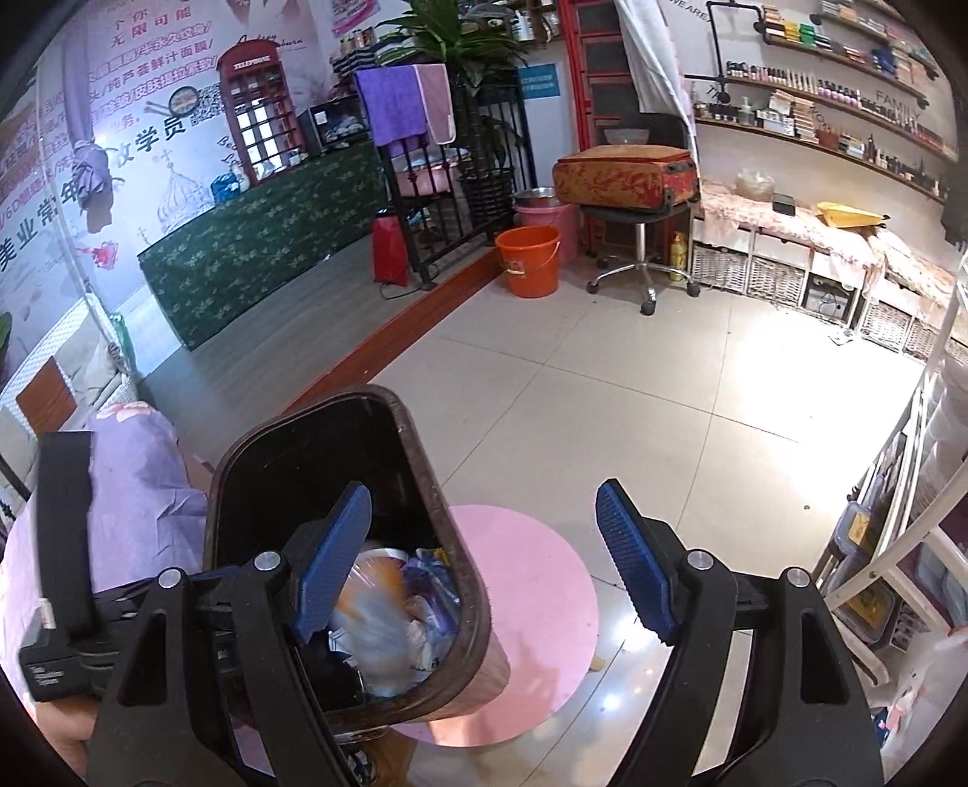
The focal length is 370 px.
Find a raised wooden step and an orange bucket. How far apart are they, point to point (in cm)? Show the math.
Raised wooden step: at (375, 352), depth ≈ 139.8 cm
Orange bucket: at (529, 261), depth ≈ 149.0 cm
Difference in the image plane ≈ 72.5 cm
Depth difference = 149.0 − 139.8 = 9.2 cm
Total distance = √(difference in the image plane² + depth difference²) = √(72.5² + 9.2²) = 73.1 cm
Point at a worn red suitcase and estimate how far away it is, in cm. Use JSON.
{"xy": [626, 176], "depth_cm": 106.7}
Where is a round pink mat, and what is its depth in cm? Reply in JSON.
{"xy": [532, 606], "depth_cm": 41.1}
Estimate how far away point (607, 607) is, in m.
0.648
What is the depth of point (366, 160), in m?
2.342
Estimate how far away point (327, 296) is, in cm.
179.3
